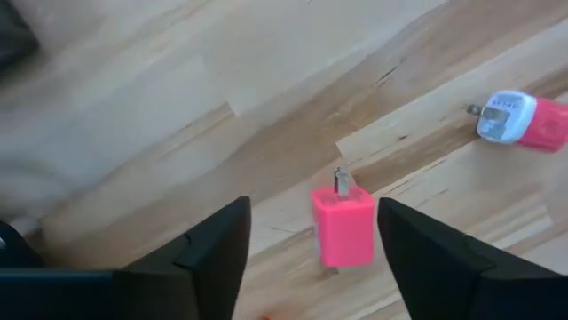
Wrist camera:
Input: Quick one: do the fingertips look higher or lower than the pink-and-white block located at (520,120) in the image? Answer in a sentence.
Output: In the image, the fingertips appear lower than the pink-and-white block located at (520,120).
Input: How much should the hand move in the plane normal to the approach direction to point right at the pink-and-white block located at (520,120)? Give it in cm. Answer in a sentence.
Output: Aligning the claw with the pink-and-white block located at (520,120) in the gripper frame takes 12.3 cm to the right and 2.3 cm up.
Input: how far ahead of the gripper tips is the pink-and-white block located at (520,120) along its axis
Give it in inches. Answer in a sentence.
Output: The approach-axis offset between the TCP and the pink-and-white block located at (520,120) is 2.5 in.
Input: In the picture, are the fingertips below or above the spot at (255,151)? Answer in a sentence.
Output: The fingertips appear below the spot at (255,151) in the picture.
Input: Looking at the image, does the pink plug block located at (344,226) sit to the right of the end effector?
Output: yes
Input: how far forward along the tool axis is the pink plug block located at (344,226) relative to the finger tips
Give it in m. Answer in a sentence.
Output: The remaining forward travel before the fingers are even with the pink plug block located at (344,226) is 0.048 m.
